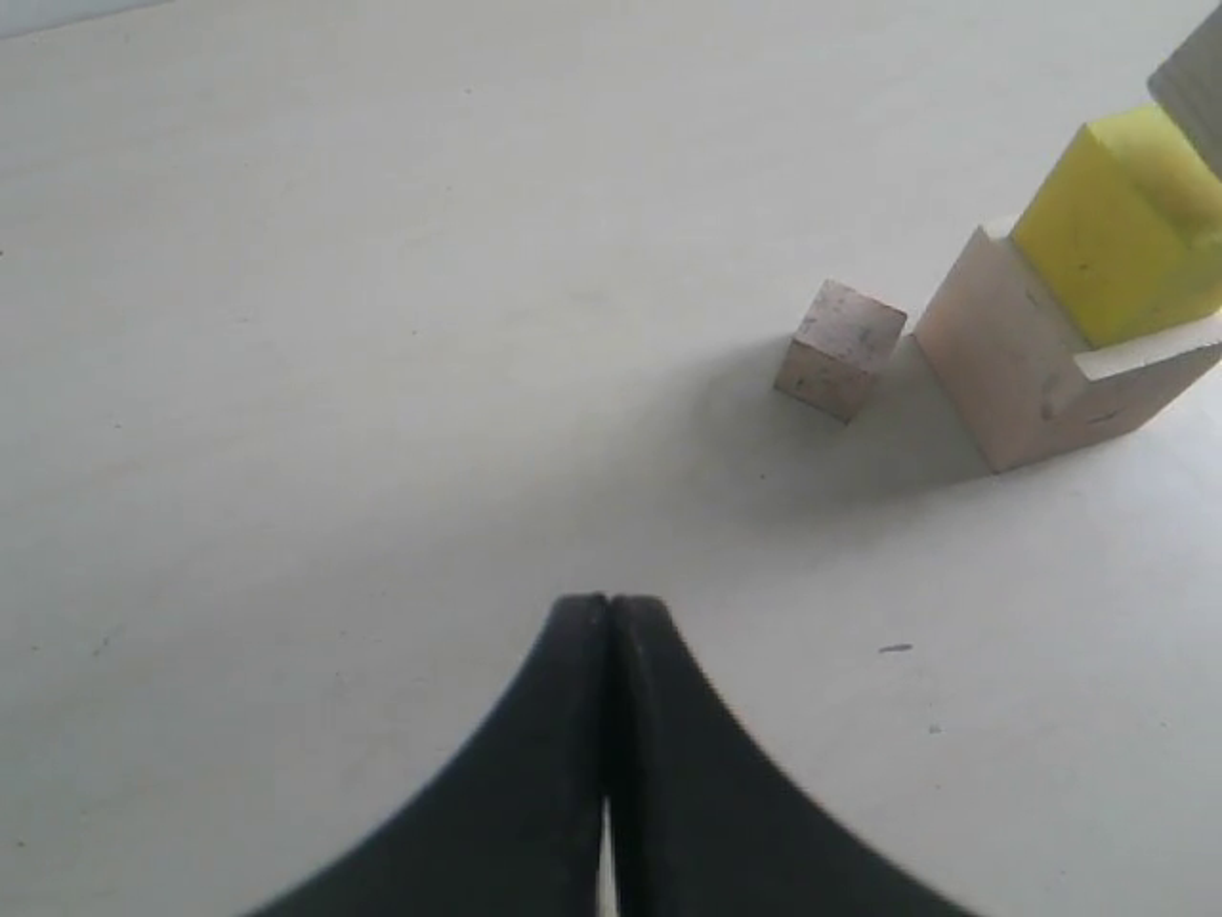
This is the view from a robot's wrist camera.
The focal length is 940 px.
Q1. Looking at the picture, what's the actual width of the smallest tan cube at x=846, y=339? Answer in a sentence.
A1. I'd put it at 0.038 meters.

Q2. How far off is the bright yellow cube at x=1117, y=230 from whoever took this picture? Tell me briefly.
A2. Estimated at 0.331 meters.

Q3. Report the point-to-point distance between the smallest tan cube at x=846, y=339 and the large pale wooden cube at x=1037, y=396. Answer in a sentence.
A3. They're about 0.078 meters apart.

